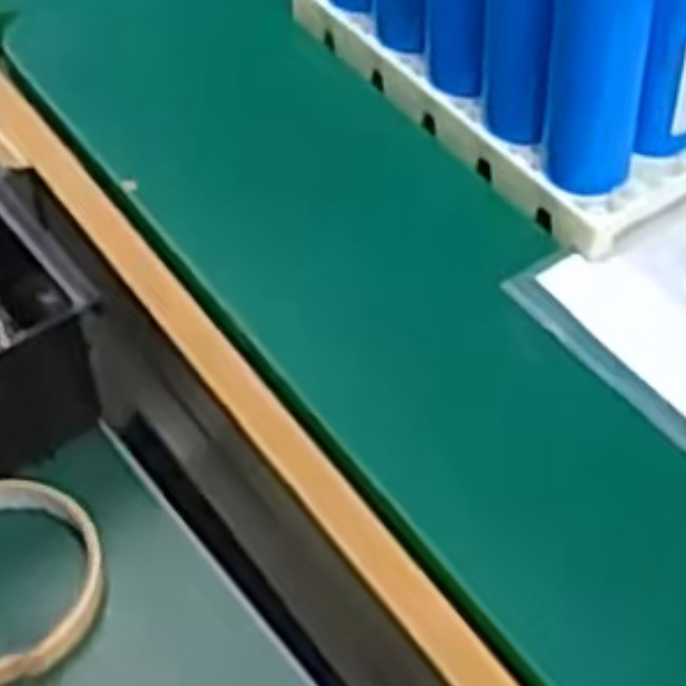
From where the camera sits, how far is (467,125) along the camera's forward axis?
0.641m

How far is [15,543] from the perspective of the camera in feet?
1.868

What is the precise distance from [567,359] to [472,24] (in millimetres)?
155

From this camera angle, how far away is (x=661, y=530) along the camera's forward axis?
52.5 cm

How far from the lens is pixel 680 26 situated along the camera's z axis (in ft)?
1.839

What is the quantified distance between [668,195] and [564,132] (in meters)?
0.059

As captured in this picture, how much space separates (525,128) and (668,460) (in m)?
0.168

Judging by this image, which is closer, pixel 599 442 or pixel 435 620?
pixel 435 620

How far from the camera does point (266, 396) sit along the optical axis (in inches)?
22.55

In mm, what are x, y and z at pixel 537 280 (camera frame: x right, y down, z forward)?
(85, -27, 599)

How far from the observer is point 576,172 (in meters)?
0.598

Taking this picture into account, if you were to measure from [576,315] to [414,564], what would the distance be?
13.7cm

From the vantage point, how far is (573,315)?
584 mm

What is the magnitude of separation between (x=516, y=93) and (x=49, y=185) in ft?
0.750

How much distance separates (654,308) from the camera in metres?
0.584

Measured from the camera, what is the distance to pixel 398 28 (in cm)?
66.3

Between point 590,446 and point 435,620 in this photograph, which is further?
point 590,446

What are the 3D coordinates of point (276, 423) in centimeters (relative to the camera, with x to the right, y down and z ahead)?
(-2.7, 3.3, 56.2)

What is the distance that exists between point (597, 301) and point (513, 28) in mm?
122

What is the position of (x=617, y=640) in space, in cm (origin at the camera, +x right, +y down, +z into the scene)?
(10.2, 11.0, 51.1)
